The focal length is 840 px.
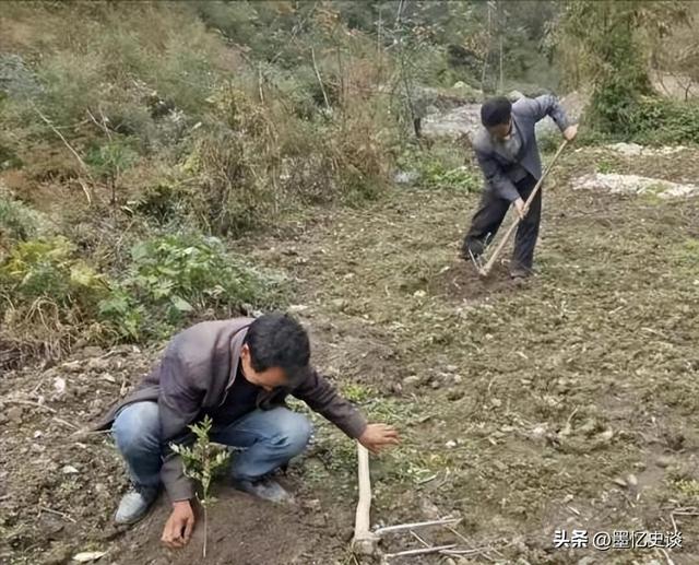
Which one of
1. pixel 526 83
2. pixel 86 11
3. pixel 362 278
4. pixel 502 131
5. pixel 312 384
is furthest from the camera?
pixel 526 83

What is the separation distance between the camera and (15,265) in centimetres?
461

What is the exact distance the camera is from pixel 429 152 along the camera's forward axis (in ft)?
30.9

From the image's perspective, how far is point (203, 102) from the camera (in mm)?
9133

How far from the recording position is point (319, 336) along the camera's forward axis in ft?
15.4

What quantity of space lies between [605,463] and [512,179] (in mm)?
2407

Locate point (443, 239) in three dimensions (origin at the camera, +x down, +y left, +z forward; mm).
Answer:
(-338, -750, 6695)

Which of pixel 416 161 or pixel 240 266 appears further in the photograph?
pixel 416 161

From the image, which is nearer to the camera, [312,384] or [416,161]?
[312,384]

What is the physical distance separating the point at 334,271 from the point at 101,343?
6.57 feet

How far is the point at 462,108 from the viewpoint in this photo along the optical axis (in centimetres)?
1345

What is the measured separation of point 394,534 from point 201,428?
0.80 meters

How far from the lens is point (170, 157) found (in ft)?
24.4

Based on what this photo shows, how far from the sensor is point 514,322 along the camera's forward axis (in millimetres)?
4809

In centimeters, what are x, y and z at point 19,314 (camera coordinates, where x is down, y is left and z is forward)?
(17, 173, 441)

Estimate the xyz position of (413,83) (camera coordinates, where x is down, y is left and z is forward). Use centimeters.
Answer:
(-224, -72, 951)

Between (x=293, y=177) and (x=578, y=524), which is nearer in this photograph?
(x=578, y=524)

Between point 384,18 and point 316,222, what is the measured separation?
8413 mm

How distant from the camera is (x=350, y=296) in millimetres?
5473

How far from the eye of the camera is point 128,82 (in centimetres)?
934

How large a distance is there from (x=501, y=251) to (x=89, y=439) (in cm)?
322

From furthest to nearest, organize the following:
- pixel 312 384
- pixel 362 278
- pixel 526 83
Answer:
pixel 526 83
pixel 362 278
pixel 312 384

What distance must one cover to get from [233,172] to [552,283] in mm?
2746
